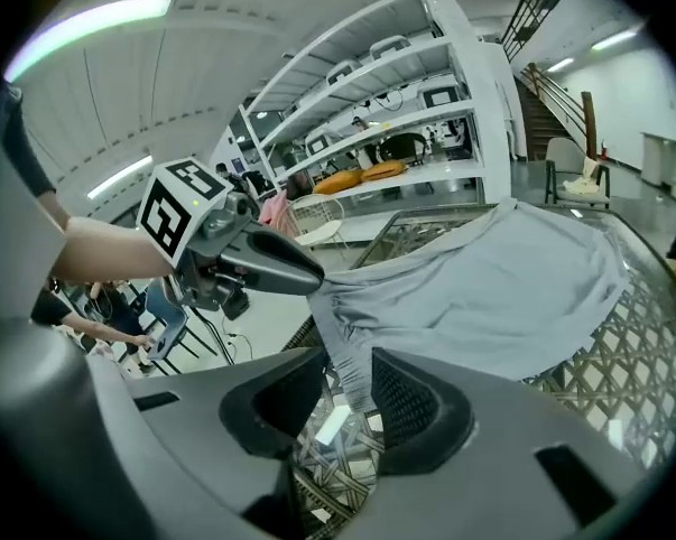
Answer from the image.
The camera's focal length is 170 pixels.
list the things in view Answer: Grey cloth, glass-topped woven table, two grippers, a cube with black-and-white markers, white shelves, orange-brown cushions, chairs, stairs and people's arms.
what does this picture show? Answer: A wrist-camera view of an open gripper by a table with a grey cloth on it, while a second gripper is at the cloth's left edge.
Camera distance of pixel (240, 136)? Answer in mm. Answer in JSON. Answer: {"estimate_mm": 4025}
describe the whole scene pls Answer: A crumpled grey cloth is spread over a glass-topped table with a woven pattern, with open gripper jaws in the foreground and another gripper carrying a marker cube at the left. Behind it are white shelves with orange-brown cushions on a lower level, several chairs, and a staircase at the upper right. People are partly visible on the left, and the room is lit by ceiling strip lights.
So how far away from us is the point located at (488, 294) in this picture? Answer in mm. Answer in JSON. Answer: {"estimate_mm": 161}
